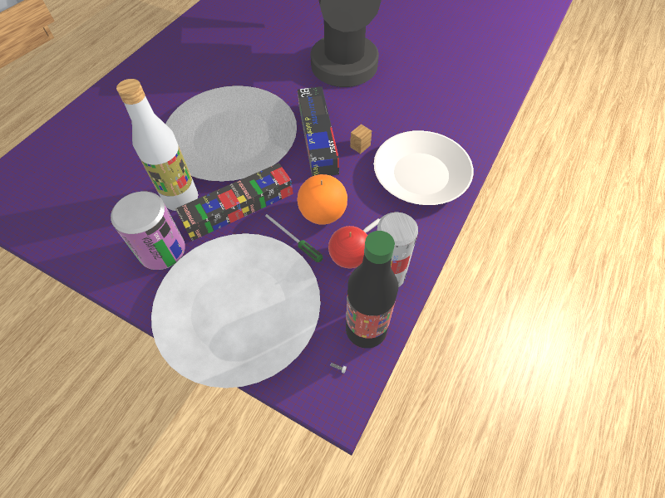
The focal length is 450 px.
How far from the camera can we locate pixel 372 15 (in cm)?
81.1

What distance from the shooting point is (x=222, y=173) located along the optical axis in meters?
0.789

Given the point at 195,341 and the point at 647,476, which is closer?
the point at 195,341

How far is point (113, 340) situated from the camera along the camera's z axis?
1269 mm

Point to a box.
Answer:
(317, 132)

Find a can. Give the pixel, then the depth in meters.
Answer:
(148, 230), 0.615 meters

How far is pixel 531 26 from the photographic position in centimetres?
103.7

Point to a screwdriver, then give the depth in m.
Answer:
[301, 244], 0.709 m

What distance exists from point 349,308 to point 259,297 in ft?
0.565

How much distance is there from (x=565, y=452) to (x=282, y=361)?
2.931ft

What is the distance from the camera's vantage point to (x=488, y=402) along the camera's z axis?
3.850 ft

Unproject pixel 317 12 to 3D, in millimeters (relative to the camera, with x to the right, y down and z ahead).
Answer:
(-37, -566, 1070)

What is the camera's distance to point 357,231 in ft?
2.193

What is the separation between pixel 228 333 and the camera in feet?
2.104

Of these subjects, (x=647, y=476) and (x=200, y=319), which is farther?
(x=647, y=476)

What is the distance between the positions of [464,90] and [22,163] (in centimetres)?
86.3

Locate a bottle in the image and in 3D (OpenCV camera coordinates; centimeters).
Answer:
(157, 148), at (-25.2, -14.4, 64.3)

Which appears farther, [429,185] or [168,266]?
[429,185]

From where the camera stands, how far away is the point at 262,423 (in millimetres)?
1149

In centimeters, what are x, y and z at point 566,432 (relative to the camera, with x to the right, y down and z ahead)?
(59.3, 46.7, 113.4)

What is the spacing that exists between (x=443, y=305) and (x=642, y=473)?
61.7 cm
